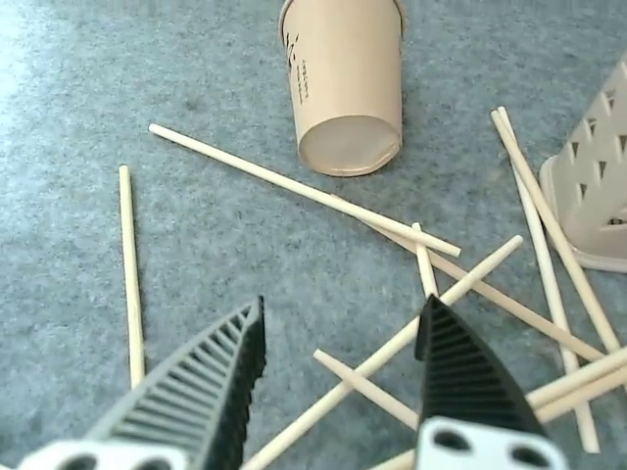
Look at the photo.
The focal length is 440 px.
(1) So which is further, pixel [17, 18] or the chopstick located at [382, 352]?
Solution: Pixel [17, 18] is farther.
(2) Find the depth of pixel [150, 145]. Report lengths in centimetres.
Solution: The depth is 21.7 cm.
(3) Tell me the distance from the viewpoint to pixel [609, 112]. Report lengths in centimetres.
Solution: I'd estimate 16.7 cm.
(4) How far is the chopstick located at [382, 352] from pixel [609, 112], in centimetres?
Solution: That's roughly 12.4 cm.
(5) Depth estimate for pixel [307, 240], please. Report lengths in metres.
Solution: Maybe 0.196 m.
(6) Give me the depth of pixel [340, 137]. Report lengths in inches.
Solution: About 7.5 in from the camera.
